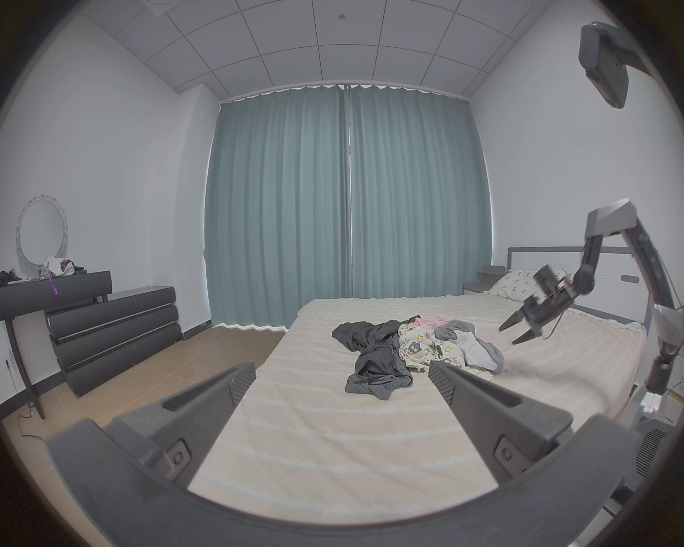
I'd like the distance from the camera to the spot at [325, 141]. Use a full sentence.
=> Looking through the camera, the spot at [325, 141] is about 1.68 m away.
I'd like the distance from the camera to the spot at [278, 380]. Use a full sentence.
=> Looking through the camera, the spot at [278, 380] is about 0.49 m away.
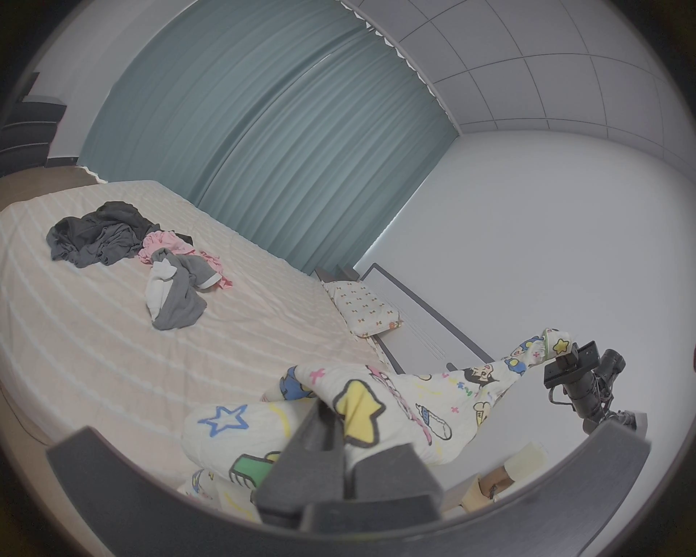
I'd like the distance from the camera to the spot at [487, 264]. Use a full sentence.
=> Looking through the camera, the spot at [487, 264] is about 1.02 m away.
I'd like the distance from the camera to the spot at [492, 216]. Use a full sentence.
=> Looking through the camera, the spot at [492, 216] is about 1.12 m away.
